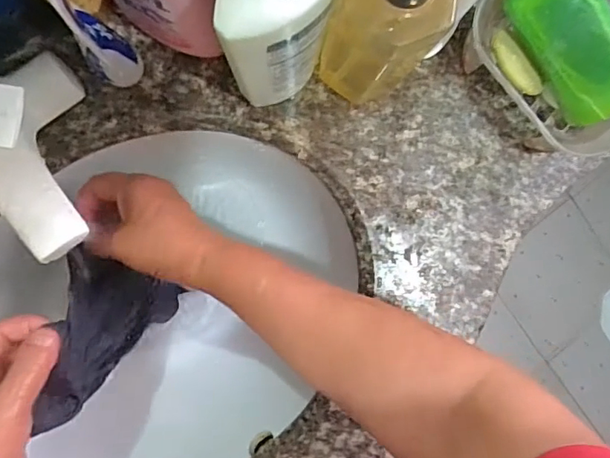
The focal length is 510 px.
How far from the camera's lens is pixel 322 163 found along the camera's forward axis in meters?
0.423

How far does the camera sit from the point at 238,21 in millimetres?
243

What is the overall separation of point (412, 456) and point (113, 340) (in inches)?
10.44

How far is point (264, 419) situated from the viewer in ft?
1.689

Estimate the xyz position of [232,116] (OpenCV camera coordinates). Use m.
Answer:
(-0.057, -0.091, 0.418)

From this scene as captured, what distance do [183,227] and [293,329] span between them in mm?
114

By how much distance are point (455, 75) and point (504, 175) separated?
0.309 ft

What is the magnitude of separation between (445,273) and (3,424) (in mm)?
325

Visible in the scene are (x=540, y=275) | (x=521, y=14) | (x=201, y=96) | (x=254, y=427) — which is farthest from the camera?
(x=540, y=275)

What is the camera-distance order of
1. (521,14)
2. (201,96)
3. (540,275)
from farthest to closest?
(540,275) > (201,96) > (521,14)

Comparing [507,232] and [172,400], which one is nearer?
[507,232]

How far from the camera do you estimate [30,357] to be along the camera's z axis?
0.347 metres

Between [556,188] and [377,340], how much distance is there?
231 millimetres

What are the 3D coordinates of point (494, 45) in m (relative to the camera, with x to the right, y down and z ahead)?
(0.144, -0.139, 0.375)

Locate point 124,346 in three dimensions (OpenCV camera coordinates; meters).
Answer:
(-0.153, 0.100, 0.460)

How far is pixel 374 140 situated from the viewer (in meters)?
0.424

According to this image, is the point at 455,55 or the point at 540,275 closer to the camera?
the point at 455,55

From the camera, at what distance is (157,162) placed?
1.762ft

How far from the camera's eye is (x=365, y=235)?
0.424 meters

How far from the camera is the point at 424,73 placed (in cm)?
42.3

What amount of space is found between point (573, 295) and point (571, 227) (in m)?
0.172

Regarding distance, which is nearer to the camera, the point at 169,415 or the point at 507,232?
the point at 507,232

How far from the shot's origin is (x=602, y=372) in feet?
3.894
